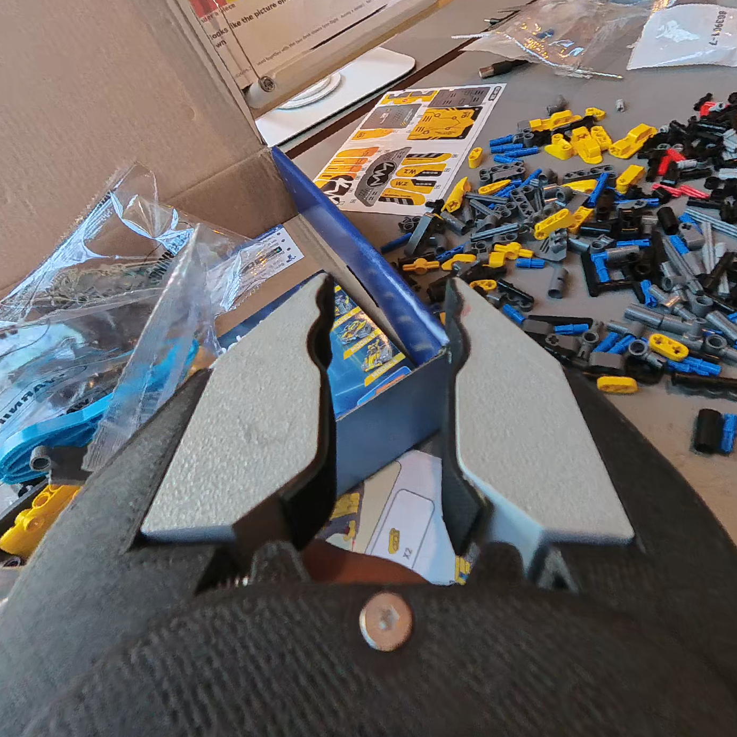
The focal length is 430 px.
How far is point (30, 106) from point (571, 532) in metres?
0.376

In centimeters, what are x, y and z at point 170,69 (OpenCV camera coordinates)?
(-13.3, -20.5, 27.9)

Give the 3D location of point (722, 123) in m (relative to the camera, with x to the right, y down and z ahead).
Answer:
(0.226, -0.156, 0.244)

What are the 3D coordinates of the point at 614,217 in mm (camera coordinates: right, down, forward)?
(148, -91, 239)

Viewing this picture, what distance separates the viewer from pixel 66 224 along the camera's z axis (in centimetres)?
29.5

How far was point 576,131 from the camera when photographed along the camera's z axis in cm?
28.6

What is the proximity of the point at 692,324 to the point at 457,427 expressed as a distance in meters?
0.171

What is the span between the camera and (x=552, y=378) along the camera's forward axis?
0.090 meters

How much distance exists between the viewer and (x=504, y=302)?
23.5 cm

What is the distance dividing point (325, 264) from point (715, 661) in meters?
0.276

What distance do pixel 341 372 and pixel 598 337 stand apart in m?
0.131

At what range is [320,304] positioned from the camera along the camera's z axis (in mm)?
117

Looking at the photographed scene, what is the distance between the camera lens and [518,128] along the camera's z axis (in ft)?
1.024

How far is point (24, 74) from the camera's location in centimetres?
26.6

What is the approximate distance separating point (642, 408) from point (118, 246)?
0.996 ft

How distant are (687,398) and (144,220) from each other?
0.305 m

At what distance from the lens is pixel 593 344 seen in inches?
7.86

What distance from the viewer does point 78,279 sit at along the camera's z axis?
0.270m
